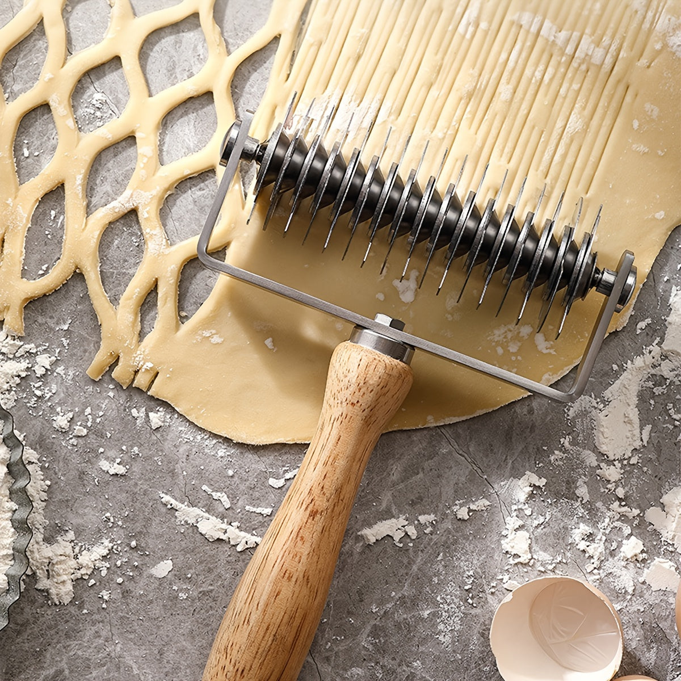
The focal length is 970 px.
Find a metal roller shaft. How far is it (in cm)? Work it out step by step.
Position in the image: (429, 218)
Opposite edges: (225, 143), (630, 293)
Apparent span = sqrt((630 - 225)^2 + (293 - 143)^2) = 432 px
Real span ≈ 13.0 cm
Distance = focal length * real span / apparent span = 970 * 13.0 / 432 = 29.2 cm
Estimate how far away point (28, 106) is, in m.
0.311
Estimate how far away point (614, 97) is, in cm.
31.2
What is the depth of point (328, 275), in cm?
31.1
